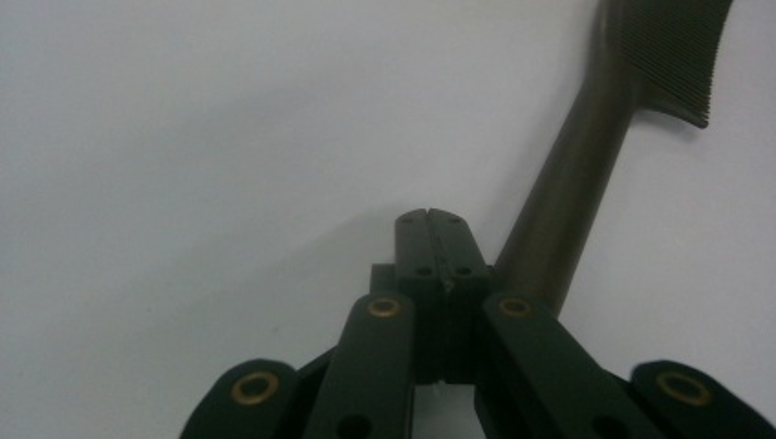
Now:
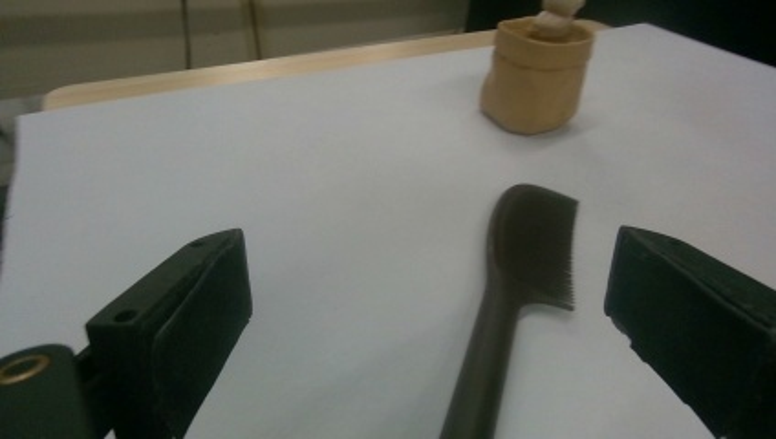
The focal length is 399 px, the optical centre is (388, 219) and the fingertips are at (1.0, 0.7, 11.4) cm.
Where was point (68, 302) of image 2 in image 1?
out of view
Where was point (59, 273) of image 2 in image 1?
out of view
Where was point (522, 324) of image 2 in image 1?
[631, 137]
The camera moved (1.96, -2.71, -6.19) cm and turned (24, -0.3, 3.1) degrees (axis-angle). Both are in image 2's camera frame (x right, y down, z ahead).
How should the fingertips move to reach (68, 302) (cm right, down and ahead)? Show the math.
Same point in image 1: out of view, so can't triangulate
Depth ~ 19.2 cm
Right of the camera ~ -15.6 cm
Down from the camera ~ 4.1 cm
Offset = (right, down, depth) - fingertips = (-15.6, 4.1, 19.2) - (1.0, 0.7, 11.4) = (-16.6, 3.4, 7.8) cm
Would the fingertips close on that exact spot? no
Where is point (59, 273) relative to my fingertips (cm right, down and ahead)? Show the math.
Same point in image 1: out of view, so can't triangulate
Depth ~ 20.3 cm
Right of the camera ~ -17.0 cm
Down from the camera ~ 2.8 cm
Offset = (right, down, depth) - fingertips = (-17.0, 2.8, 20.3) - (1.0, 0.7, 11.4) = (-18.0, 2.1, 8.9) cm
Would the fingertips close on that exact spot? no
